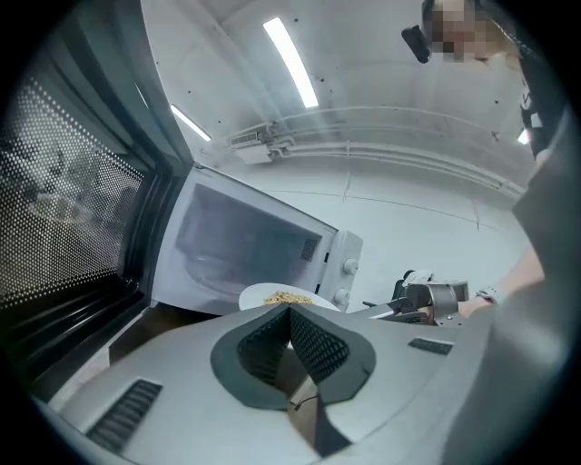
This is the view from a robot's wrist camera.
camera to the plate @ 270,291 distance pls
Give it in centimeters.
Approximately 20.1 cm.
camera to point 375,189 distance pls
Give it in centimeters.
Approximately 205.3 cm.
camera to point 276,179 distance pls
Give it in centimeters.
Approximately 296.9 cm.
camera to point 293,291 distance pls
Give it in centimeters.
Approximately 22.1 cm.
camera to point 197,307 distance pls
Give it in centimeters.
Approximately 18.9 cm.
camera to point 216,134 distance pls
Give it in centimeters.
Approximately 297.0 cm.
